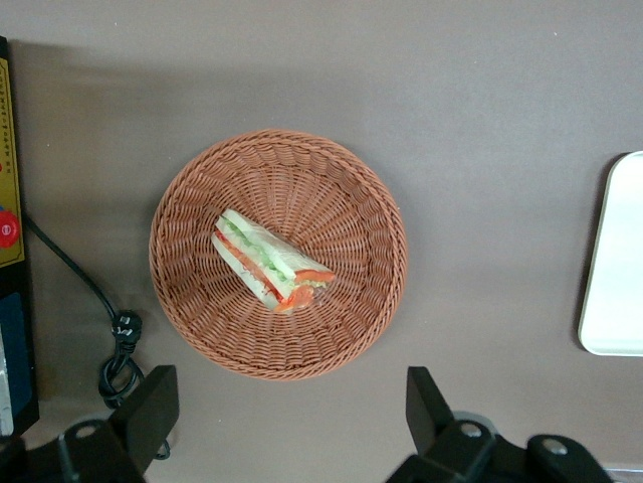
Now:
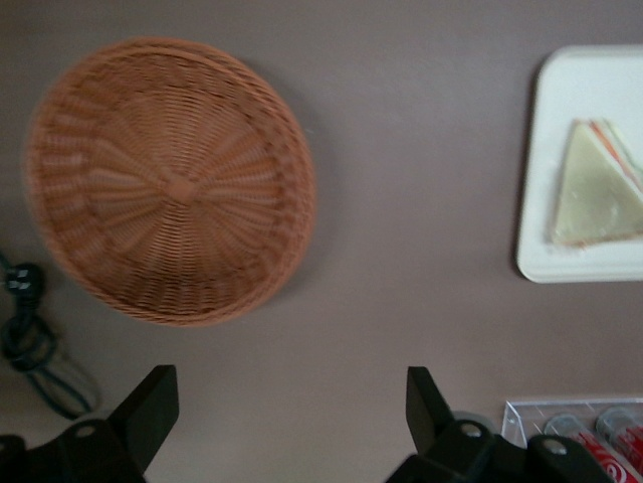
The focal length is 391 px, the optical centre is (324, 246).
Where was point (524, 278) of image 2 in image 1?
[585, 350]
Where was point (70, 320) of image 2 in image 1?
[160, 364]
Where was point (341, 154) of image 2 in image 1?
[424, 230]
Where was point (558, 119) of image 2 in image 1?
[624, 209]
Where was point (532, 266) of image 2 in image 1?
[593, 339]
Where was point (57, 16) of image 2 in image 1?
[189, 102]
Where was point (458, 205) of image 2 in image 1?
[527, 281]
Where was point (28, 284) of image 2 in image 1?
[130, 331]
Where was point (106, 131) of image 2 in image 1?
[219, 200]
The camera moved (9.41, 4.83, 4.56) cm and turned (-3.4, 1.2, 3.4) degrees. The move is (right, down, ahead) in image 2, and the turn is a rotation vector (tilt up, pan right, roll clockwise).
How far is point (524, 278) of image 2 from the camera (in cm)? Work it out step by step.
In image 1: (585, 350)
Lens distortion: small
Without the rotation = (585, 350) rotated by (3.4, -1.2, -3.4) degrees = (575, 309)
Disparity in x = 575 − 524 = 51 px
Pixels from centre = 575 − 324 = 251 px
Depth = (focal length × move right − pixels from centre × move ahead) ÷ disparity = (391 × 9.41 − 251 × 4.56) ÷ 51 = (3679.31 − 1144.56) ÷ 51 = 2534.75 ÷ 51 = 49.7 cm
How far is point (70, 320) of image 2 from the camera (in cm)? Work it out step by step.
In image 1: (160, 364)
Lens distortion: small
Without the rotation = (160, 364) rotated by (3.4, -1.2, -3.4) degrees = (160, 350)
Disparity in x = 160 − 70 = 90 px
Pixels from centre = 160 − 324 = -164 px
Depth = (focal length × move right − pixels from centre × move ahead) ÷ disparity = (391 × 9.41 − (-164) × 4.56) ÷ 90 = (3679.31 − (-747.84)) ÷ 90 = 4427.15 ÷ 90 = 49.2 cm
